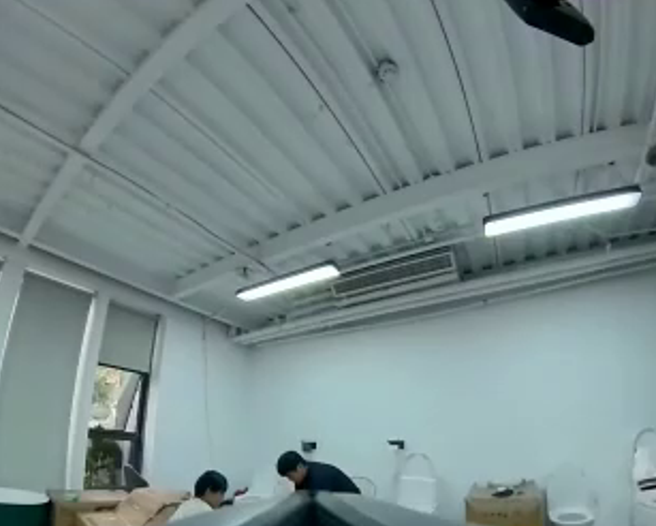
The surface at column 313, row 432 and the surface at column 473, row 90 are 3.8m apart.
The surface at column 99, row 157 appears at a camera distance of 2.0m.
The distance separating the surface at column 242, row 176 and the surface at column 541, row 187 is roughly 2.3m.
